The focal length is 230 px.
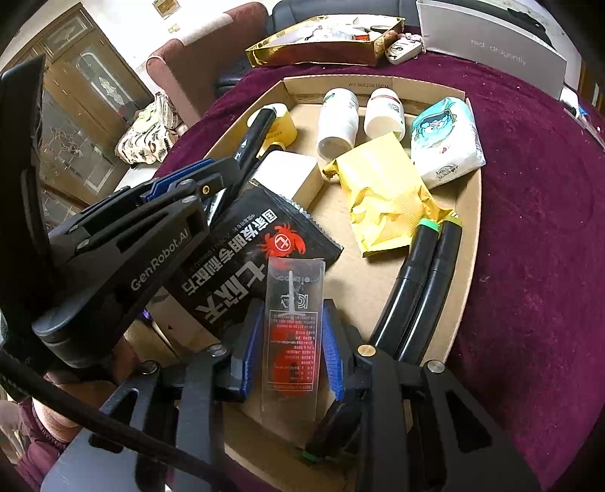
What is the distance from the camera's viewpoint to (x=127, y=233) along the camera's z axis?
0.07 metres

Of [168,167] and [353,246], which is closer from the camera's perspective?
[353,246]

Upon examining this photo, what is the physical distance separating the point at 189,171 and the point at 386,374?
0.15 meters

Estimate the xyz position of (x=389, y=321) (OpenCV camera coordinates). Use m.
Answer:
(0.047, 0.035, 0.100)

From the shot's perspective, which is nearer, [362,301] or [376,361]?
[376,361]

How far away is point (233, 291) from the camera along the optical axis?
0.390 ft

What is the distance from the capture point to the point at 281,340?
10.6 cm

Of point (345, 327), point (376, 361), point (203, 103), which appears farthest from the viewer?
point (203, 103)

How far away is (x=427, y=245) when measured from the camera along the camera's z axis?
0.347ft

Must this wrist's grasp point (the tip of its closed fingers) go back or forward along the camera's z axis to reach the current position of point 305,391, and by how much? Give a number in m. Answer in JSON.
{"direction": "back", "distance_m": 0.030}

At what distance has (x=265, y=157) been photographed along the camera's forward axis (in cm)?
17.1

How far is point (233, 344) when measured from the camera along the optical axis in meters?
0.08

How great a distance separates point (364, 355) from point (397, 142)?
0.13 metres

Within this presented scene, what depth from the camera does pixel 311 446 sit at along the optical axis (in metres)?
0.09

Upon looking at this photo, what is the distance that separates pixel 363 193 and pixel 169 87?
1.30m

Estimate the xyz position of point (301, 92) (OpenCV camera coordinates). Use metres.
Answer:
(0.012, -0.178, 0.223)

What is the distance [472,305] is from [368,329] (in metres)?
0.07

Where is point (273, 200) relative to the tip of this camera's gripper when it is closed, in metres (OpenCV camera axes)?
(-0.011, -0.065, 0.006)

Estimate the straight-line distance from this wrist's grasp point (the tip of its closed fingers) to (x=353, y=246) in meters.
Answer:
0.06

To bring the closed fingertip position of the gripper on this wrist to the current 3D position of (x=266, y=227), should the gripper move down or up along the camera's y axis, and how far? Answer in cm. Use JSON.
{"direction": "up", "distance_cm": 4.8}

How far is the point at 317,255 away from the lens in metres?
0.13

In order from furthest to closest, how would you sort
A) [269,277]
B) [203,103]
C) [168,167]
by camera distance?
[203,103] → [168,167] → [269,277]

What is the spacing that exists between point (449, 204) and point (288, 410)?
16.4cm

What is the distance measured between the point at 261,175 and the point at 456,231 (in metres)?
0.13

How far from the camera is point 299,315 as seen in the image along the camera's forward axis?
0.11 meters

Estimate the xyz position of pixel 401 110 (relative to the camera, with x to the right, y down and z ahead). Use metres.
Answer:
(0.089, -0.111, 0.149)
